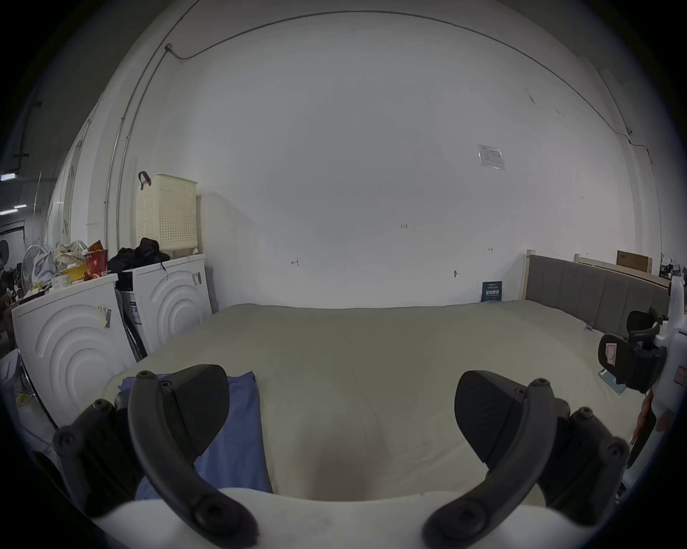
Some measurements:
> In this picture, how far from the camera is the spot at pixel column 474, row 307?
Roughly 1.033m from the viewpoint.
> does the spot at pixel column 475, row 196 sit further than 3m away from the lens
nope
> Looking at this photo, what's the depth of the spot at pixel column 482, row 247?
That's 1.100m.
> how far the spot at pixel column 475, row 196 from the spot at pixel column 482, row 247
They're about 0.330m apart.
